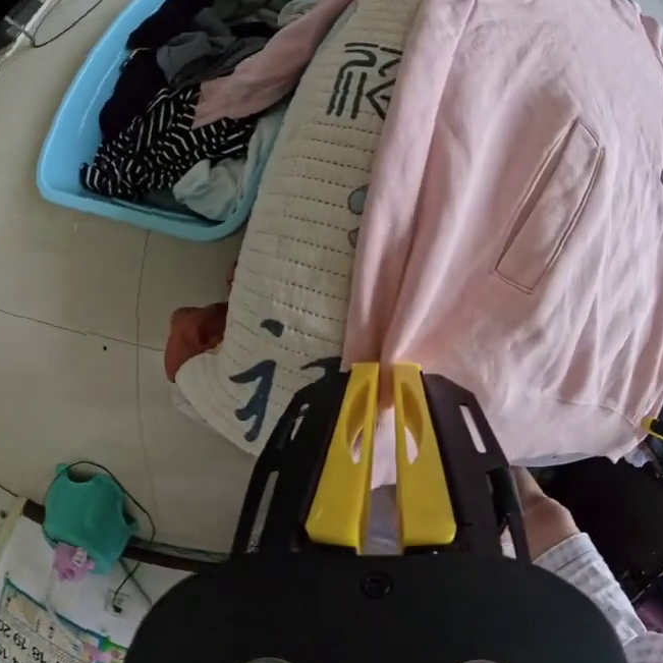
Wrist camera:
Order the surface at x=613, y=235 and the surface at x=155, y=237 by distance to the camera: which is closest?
surface at x=613, y=235
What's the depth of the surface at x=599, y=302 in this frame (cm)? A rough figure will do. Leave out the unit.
19
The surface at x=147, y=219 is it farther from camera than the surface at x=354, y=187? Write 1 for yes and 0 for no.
1
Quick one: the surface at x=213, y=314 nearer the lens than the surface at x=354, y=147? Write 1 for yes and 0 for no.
0
